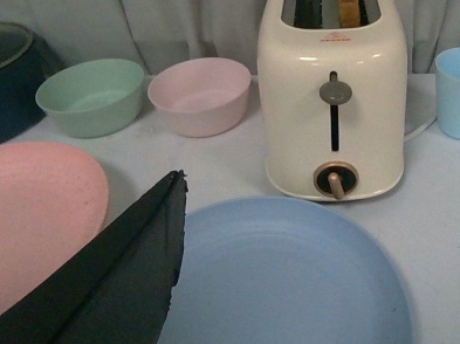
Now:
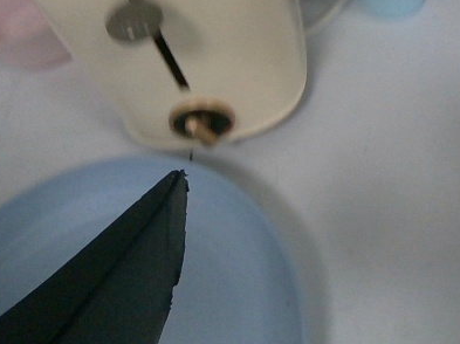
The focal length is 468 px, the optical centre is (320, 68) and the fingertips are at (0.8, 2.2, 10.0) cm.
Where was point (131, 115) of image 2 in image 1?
[281, 169]
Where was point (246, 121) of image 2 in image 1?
[363, 187]
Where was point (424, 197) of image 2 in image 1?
out of view
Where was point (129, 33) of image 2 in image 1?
[330, 99]
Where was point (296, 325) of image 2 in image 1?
[403, 323]
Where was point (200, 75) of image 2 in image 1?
[348, 143]
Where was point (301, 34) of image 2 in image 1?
[403, 137]
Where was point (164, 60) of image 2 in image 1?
[331, 126]
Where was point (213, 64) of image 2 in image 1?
[358, 137]
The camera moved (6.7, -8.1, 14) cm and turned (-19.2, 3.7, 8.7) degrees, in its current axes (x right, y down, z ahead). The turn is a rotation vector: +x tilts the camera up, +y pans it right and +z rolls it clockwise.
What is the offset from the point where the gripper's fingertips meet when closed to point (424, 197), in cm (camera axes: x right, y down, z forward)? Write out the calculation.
In image 1: out of view, so can't triangulate
Estimated depth: about 31.0 cm
Right of the camera = (x - centre x) * depth / focal length = (424 - 320) * 31.0 / 468 = 6.9 cm
Down from the camera = (y - centre y) * depth / focal length = (197 - 68) * 31.0 / 468 = 8.5 cm
Offset = (right, down, depth) - fingertips = (6.9, 8.5, 31.0) - (0.8, 2.2, 10.0) = (6.1, 6.3, 21.0) cm
Between the fingers? no
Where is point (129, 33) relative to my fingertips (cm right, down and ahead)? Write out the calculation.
In image 1: (330, 99)
Lens distortion: small
With the camera's turn undone = (330, 99) rotated by (19.2, -3.7, -8.7) degrees = (292, -60)
Shift in x = 292 - 129 = 163 px
Pixels from centre = 292 - 320 = -28 px
Depth = (focal length * move right - pixels from centre * move ahead) / shift = (468 * 6.7 - (-28) * 14) / 163 = (3135.6 - (-392)) / 163 = 3527.6 / 163 = 21.6 cm
Right of the camera = (x - centre x) * depth / focal length = (129 - 320) * 21.6 / 468 = -8.8 cm
Down from the camera = (y - centre y) * depth / focal length = (33 - 68) * 21.6 / 468 = -1.6 cm
Offset = (right, down, depth) - fingertips = (-8.8, -1.6, 21.6) - (0.8, 2.2, 10.0) = (-9.6, -3.8, 11.6) cm
Between the fingers? no
